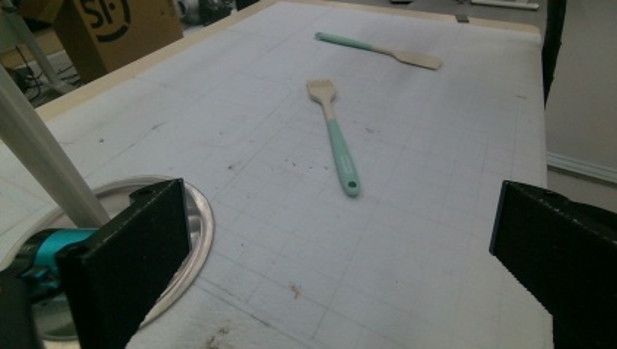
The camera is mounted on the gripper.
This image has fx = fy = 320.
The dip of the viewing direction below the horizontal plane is 43 degrees.
